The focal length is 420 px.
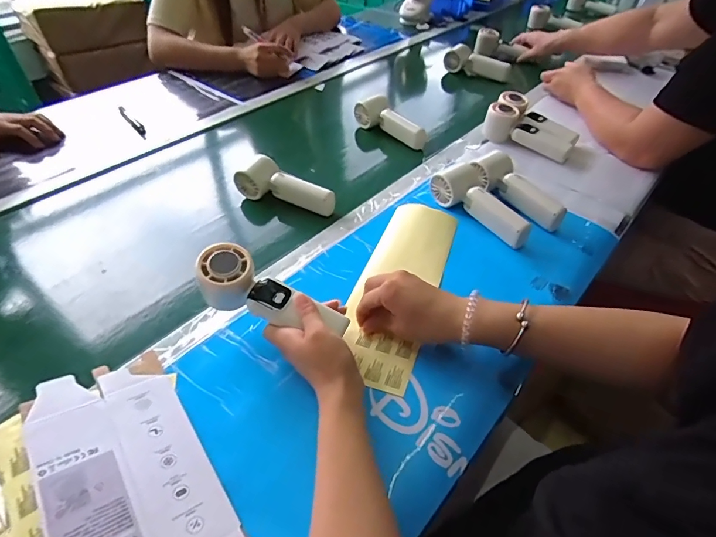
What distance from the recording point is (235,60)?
104.2cm

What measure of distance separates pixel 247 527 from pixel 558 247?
1.657 feet

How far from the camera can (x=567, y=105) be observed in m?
0.889

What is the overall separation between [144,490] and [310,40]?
116.6cm

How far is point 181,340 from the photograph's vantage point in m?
0.483

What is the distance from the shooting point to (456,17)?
1391 millimetres

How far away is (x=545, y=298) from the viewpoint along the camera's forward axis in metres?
0.518

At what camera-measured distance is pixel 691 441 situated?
0.254m

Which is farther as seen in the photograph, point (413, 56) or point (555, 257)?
point (413, 56)

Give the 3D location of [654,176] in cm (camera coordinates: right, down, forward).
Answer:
(52.2, -16.2, 70.9)

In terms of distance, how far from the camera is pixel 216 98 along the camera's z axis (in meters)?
0.973

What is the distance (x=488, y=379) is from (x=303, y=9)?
1.369 meters

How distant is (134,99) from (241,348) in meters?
0.779

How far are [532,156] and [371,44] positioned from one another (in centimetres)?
76.1

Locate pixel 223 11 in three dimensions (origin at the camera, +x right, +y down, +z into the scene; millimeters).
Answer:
(-378, -724, 1187)

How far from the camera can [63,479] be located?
34.4cm

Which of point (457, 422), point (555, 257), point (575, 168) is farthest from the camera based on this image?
point (575, 168)

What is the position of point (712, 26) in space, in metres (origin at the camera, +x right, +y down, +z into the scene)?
(0.695, -0.473, 0.784)

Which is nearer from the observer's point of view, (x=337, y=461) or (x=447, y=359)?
(x=337, y=461)

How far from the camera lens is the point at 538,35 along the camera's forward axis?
3.596 ft

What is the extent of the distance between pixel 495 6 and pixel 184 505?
181.7 cm

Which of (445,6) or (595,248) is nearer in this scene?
(595,248)

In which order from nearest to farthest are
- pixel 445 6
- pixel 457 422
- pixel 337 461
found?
pixel 337 461 → pixel 457 422 → pixel 445 6
